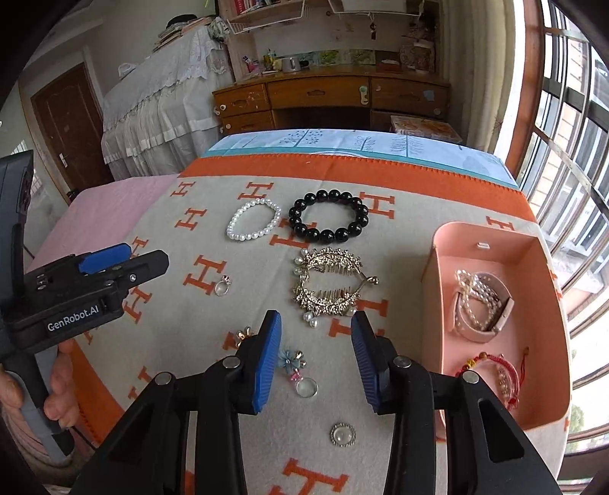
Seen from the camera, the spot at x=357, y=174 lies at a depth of 0.325m.
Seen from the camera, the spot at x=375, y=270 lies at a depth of 0.220m.
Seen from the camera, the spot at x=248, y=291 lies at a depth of 0.223m.
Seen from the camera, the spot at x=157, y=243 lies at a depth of 0.293m.
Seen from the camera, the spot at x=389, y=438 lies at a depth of 0.126m.
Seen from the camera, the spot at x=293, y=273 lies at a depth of 0.230m.
